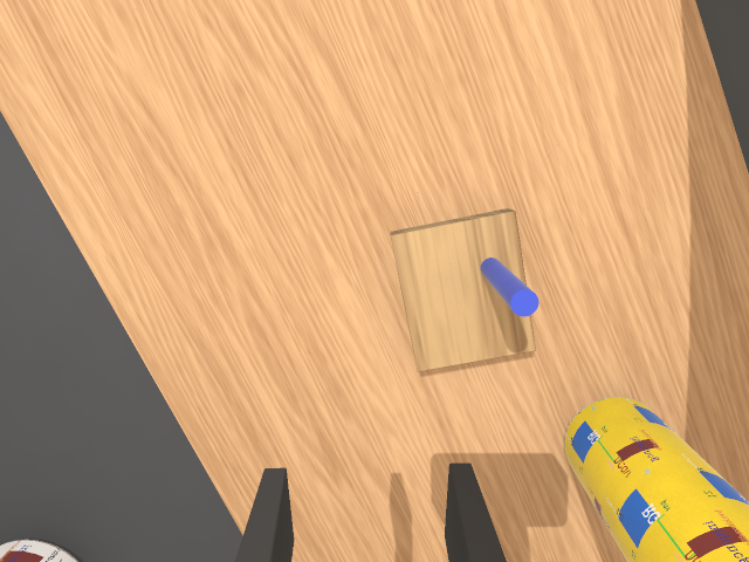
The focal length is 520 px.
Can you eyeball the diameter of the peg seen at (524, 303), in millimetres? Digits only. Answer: 10
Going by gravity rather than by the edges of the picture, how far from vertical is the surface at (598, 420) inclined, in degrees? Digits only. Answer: 0
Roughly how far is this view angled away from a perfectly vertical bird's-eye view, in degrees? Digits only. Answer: 13
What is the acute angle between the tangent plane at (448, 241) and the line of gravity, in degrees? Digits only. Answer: 90
